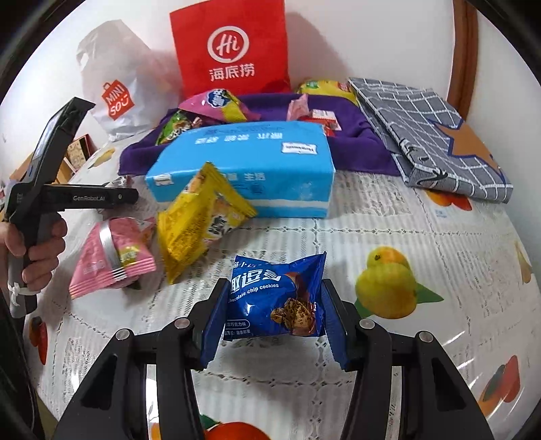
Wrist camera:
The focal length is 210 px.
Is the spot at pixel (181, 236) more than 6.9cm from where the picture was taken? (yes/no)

Yes

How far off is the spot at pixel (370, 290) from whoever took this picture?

Around 13.4cm.

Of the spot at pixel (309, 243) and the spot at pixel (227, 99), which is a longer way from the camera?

That would be the spot at pixel (227, 99).

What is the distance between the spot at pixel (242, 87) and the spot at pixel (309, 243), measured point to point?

That's roughly 36.3cm.

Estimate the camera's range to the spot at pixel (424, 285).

13.0cm.

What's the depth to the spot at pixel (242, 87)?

I'd estimate 34.7cm.

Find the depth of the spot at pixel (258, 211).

Its depth is about 17.6cm.

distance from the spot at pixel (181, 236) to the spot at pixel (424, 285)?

Around 18.8cm.

